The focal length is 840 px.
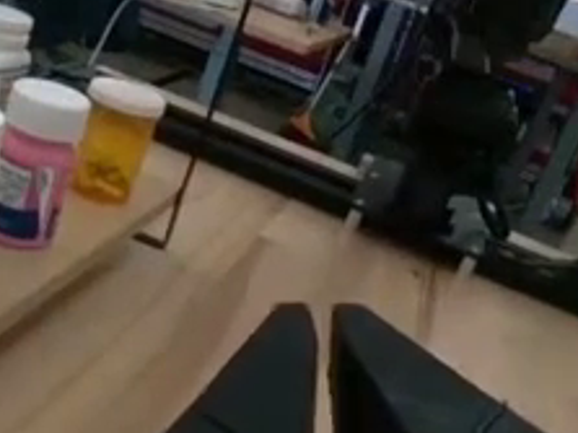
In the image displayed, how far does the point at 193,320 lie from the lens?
1.649ft

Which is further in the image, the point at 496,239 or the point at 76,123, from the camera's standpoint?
the point at 496,239

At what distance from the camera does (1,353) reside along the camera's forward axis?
403 millimetres

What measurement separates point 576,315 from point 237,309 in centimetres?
36.9

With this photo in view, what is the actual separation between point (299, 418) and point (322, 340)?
1.523 ft

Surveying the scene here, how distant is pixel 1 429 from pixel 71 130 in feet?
0.46

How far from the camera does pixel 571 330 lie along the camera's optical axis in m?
0.72

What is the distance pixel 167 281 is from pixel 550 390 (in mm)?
279

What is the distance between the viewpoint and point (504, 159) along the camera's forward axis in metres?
0.76

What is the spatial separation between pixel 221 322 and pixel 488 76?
0.35 m

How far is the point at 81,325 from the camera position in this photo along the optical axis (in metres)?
0.45

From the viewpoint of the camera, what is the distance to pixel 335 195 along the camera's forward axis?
2.578ft

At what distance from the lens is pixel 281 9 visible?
8.496ft

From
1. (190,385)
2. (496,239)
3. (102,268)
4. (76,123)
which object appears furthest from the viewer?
(496,239)

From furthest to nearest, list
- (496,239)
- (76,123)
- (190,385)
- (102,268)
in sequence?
(496,239), (102,268), (190,385), (76,123)

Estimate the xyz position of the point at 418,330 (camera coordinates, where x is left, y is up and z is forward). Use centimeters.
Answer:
(-9.2, -8.2, 60.9)

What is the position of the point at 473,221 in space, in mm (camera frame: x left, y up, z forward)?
(-167, -5, 773)

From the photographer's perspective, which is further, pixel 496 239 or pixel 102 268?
pixel 496 239

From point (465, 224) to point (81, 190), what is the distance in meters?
0.39

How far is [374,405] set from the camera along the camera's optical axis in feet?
0.28

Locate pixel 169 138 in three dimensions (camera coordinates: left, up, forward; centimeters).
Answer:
(11.5, 7.5, 80.4)

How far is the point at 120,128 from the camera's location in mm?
495

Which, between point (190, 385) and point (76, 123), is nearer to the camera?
point (76, 123)
